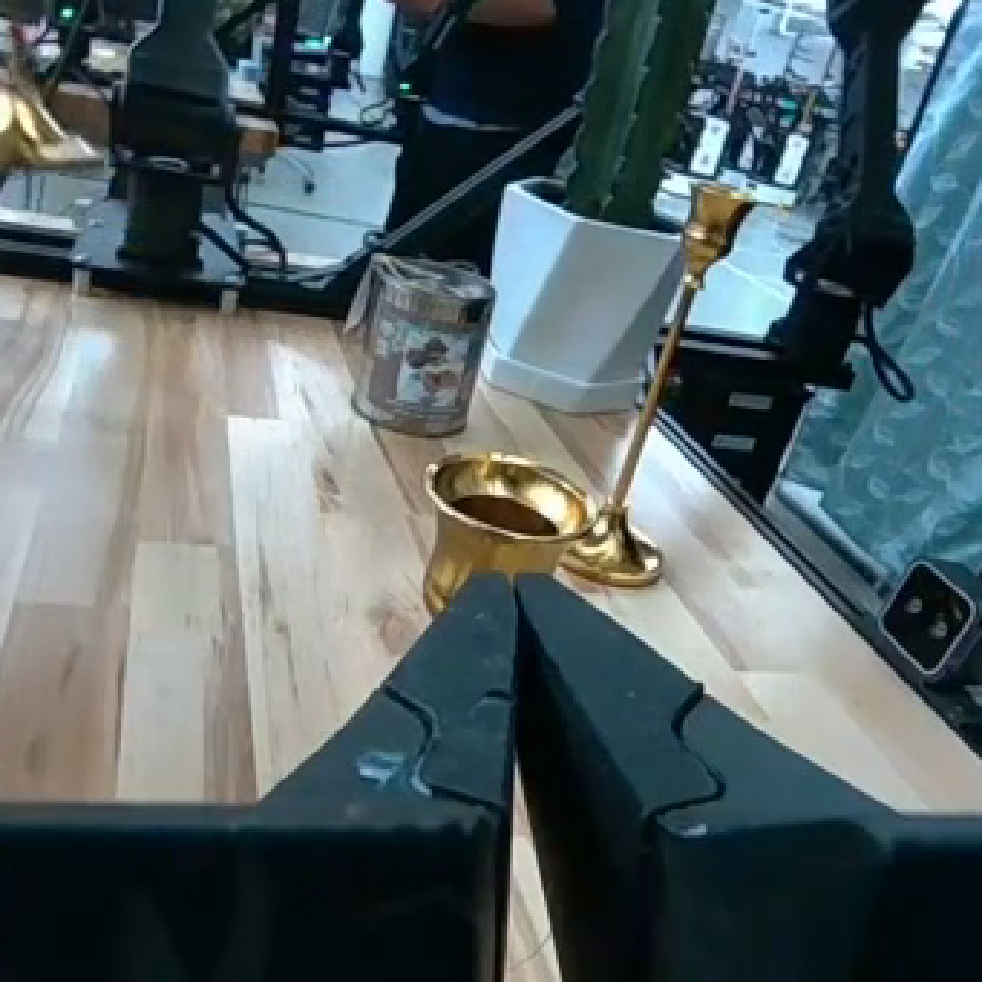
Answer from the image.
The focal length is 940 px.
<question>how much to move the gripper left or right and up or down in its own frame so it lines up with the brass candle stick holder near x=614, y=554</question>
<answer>Right 8.5 cm and down 15.4 cm</answer>
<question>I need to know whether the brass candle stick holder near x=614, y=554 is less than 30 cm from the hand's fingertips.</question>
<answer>No</answer>
